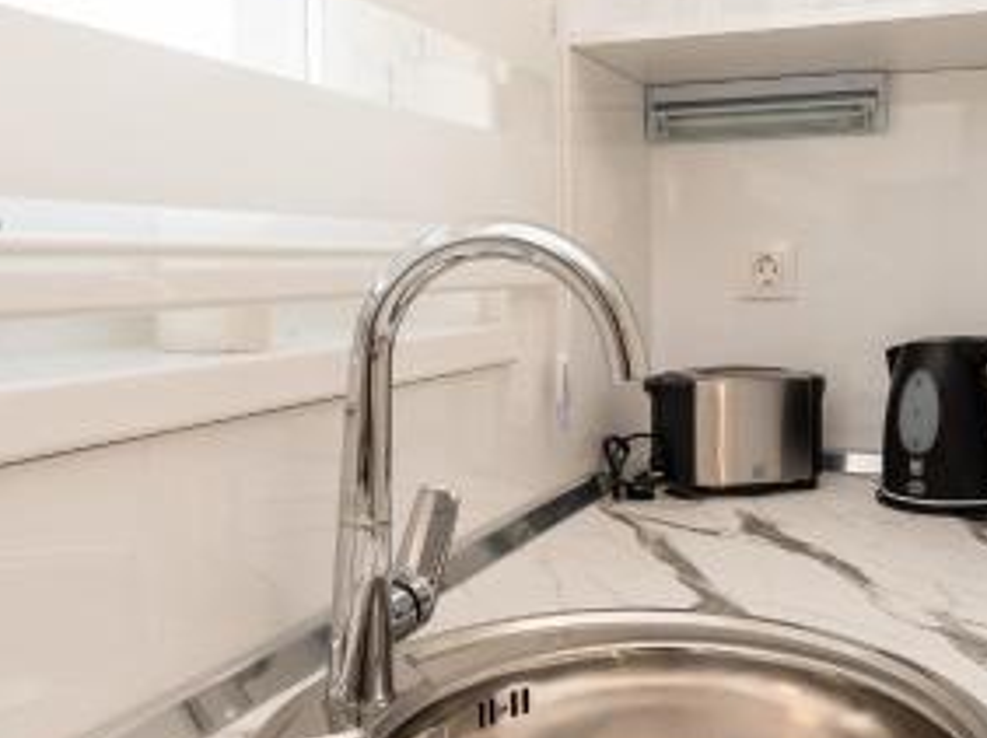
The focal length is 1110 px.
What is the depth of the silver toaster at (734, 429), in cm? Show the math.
Endpoints: (649, 429), (822, 429)
Physical span ≈ 22.6 cm
Apparent span = 822 − 649 = 173 px
Distance from the camera = focal length × physical span / apparent span = 1110 × 22.6 / 173 = 145.0 cm
